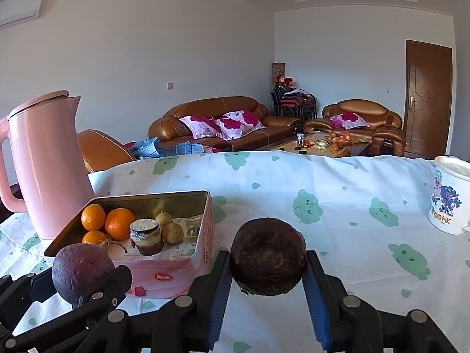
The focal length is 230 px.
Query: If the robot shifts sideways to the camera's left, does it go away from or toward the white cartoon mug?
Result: away from
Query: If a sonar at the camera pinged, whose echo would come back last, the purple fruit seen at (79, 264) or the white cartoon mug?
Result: the white cartoon mug
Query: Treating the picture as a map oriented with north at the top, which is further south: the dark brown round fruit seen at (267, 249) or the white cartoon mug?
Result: the dark brown round fruit
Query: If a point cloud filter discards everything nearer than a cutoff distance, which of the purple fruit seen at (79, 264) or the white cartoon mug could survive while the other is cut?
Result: the white cartoon mug
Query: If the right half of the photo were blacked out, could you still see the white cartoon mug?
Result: no
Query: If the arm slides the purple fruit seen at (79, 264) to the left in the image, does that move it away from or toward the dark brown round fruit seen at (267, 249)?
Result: away from
